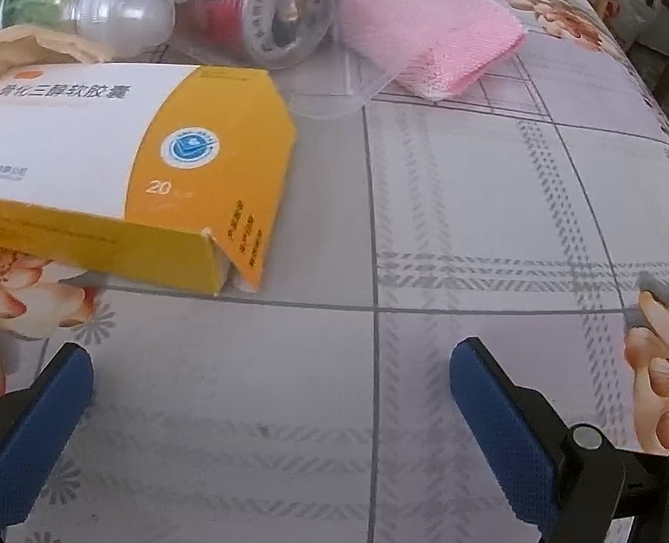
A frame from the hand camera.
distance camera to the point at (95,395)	0.114 meters.
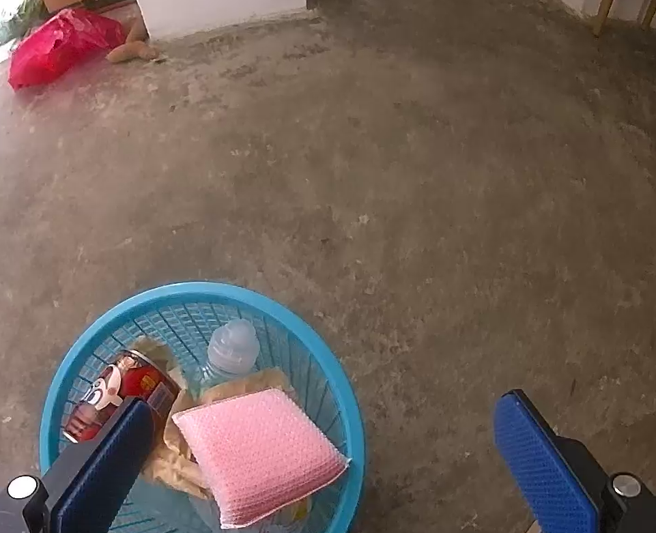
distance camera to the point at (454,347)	0.501 meters.
